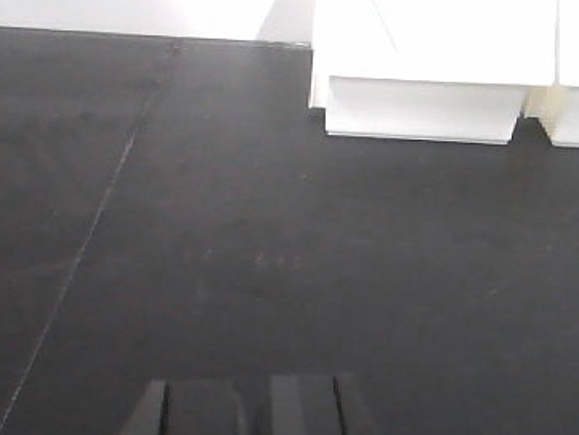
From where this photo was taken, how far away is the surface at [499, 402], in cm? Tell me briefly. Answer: Depth: 34.5 centimeters.
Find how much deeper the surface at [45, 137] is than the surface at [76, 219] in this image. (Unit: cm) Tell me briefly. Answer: I'd say 9.0 centimeters.
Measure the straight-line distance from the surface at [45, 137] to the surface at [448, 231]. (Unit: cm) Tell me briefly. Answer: Estimated: 27.9 centimeters.
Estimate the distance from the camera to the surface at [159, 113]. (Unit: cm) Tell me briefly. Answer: I'd estimate 58.7 centimeters.
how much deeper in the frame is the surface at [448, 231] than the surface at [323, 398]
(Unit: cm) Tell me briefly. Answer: Around 35.8 centimeters, I think.
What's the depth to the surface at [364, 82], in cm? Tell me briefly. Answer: 54.3 centimeters.
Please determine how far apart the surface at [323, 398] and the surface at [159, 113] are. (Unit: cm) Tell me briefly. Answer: The distance is about 50.3 centimeters.
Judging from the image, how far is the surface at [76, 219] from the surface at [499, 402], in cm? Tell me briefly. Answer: ~25.1 centimeters
